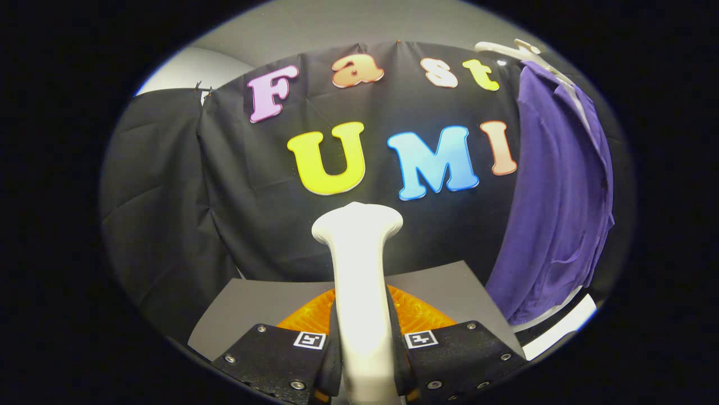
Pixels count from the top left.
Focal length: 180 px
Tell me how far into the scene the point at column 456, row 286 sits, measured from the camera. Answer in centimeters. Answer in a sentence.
I'd say 24.9 cm.
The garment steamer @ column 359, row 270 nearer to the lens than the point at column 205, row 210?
yep
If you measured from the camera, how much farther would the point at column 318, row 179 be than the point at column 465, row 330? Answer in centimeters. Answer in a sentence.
That's about 65.7 cm.
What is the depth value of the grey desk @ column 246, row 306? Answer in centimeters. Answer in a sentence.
I'd say 26.3 cm.
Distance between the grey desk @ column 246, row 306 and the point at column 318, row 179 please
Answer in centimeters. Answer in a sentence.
That's roughly 58.2 cm.
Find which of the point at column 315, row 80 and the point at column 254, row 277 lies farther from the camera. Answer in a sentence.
The point at column 254, row 277 is the more distant one.
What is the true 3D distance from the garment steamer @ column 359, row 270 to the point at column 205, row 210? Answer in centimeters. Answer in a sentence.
It's about 85.8 cm.
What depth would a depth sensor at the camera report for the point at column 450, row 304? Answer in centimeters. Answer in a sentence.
It's roughly 21.7 cm from the lens.
